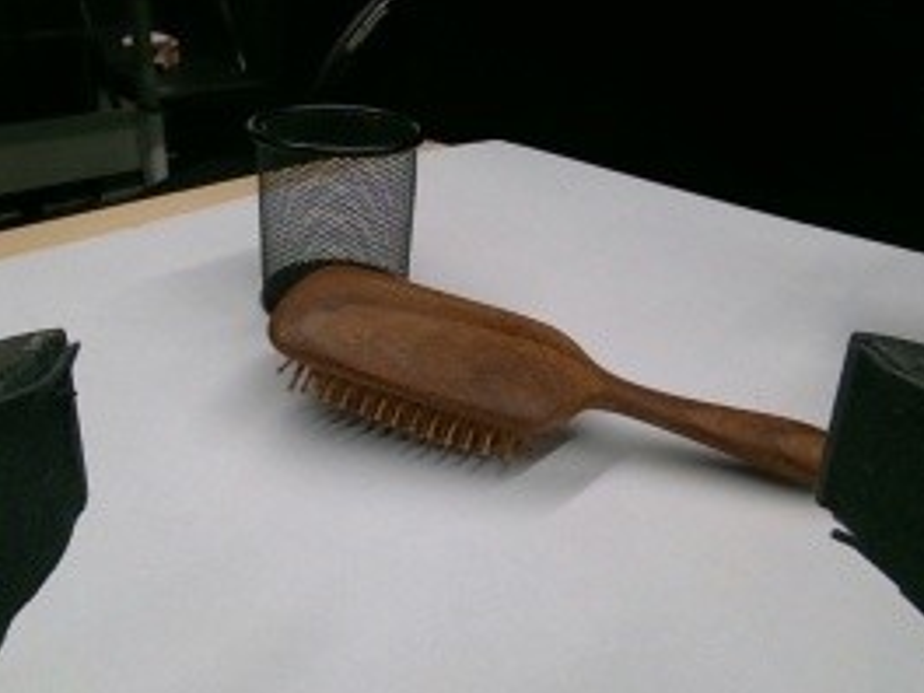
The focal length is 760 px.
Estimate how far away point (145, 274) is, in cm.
45.1
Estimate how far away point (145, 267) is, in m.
0.457
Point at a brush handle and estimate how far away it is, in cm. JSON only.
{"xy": [775, 442], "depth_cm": 29.7}
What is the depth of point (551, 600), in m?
0.252
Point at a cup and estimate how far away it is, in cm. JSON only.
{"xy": [337, 152], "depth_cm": 34.7}
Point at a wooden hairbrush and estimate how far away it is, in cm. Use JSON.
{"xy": [449, 369], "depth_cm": 29.4}
